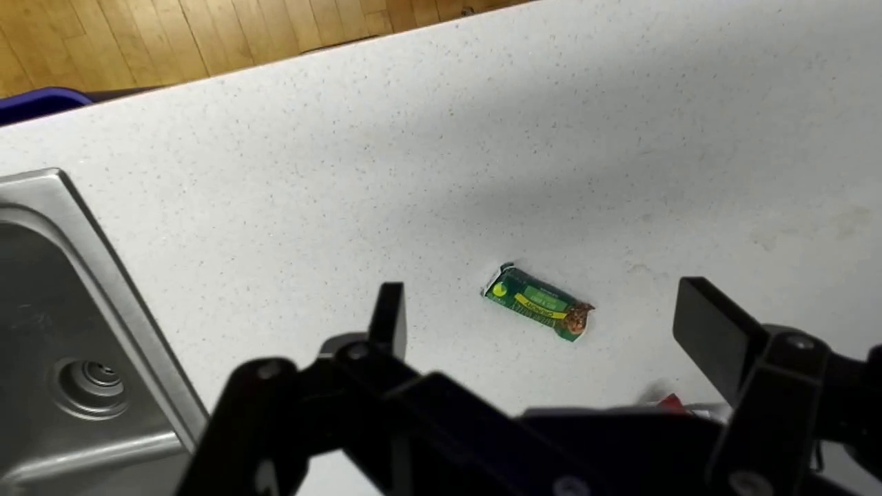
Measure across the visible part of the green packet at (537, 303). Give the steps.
Real size: about 4.1 cm
Opposite edges: (530, 317), (548, 284)
Size in pixels = sqrt((548 - 530)^2 + (317 - 284)^2) = 38 px
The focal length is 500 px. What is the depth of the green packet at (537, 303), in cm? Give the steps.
Distance = focal length * real size / size in pixels = 500 * 4.1 / 38 = 53.9 cm
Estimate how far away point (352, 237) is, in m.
0.514
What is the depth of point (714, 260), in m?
0.564
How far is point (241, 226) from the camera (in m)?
0.500
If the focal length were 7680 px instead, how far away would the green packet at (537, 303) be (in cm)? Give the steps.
Distance = focal length * real size / size in pixels = 7680 * 4.1 / 38 = 828.6 cm
